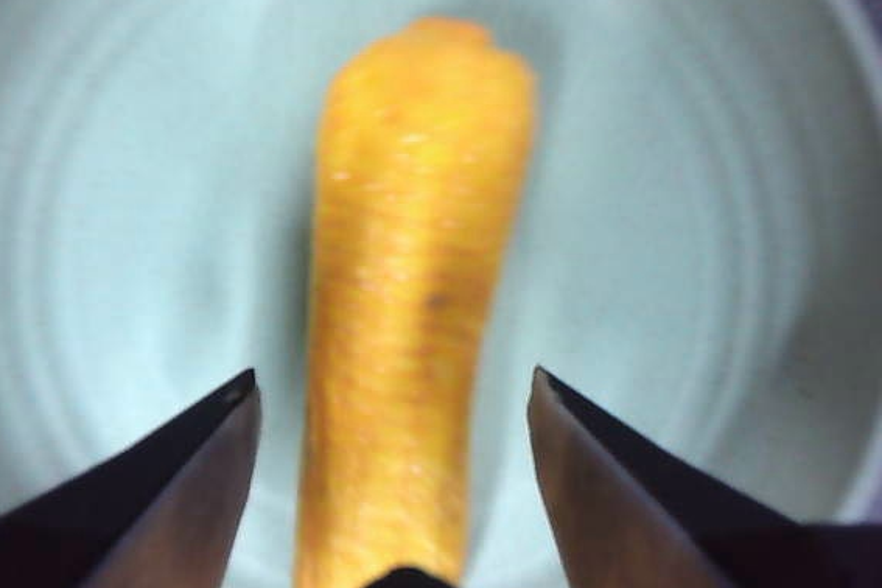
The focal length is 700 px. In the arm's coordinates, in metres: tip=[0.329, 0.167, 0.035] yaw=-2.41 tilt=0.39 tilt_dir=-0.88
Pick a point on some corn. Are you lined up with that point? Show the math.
Corn: at (406, 332)
Going straight down, the gripper lands at: (395, 387)
Offset right in the picture ≈ 0.001 m
Offset up in the picture ≈ 0.013 m
Picture right, in the arm's axes = (cos(yaw), sin(yaw)) = (cos(-2.41), sin(-2.41)) = (-0.744, -0.668)
Picture up, in the arm's axes = (-sin(yaw), cos(yaw)) = (0.668, -0.744)
Move = offset right × picture right + offset up × picture up = 0.001 × (-0.744, -0.668) + 0.013 × (0.668, -0.744) = (0.008, -0.010) m
Goal = tip + move = (0.329, 0.167) + (0.008, -0.010) = (0.337, 0.157) m
Length of the move = √(0.008² + (-0.010)²) = 0.013 m
Lined up (within 0.02 m)? 0.013 < 0.02, so yes
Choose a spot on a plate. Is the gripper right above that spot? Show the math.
Plate: at (73, 192)
Going straight down, the gripper lands at: (395, 387)
Offset right in the picture ≈ -0.069 m
Offset up in the picture ≈ 0.039 m
Picture right, in the arm's axes = (cos(yaw), sin(yaw)) = (cos(-2.41), sin(-2.41)) = (-0.744, -0.668)
Picture up, in the arm's axes = (-sin(yaw), cos(yaw)) = (0.668, -0.744)
Move = offset right × picture right + offset up × picture up = -0.069 × (-0.744, -0.668) + 0.039 × (0.668, -0.744) = (0.077, 0.017) m
Goal = tip + move = (0.329, 0.167) + (0.077, 0.017) = (0.406, 0.184) m
Length of the move = √(0.077² + 0.017²) = 0.079 m
Lined up (within 0.02 m)? 0.079 ≥ 0.02, so no
